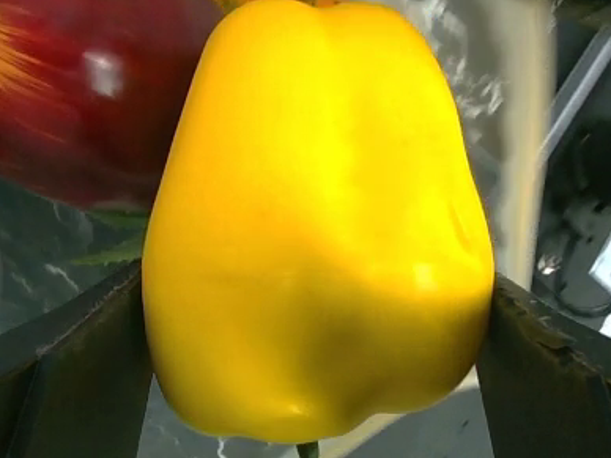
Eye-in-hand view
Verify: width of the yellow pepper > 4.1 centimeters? yes
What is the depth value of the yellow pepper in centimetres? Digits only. 10.4
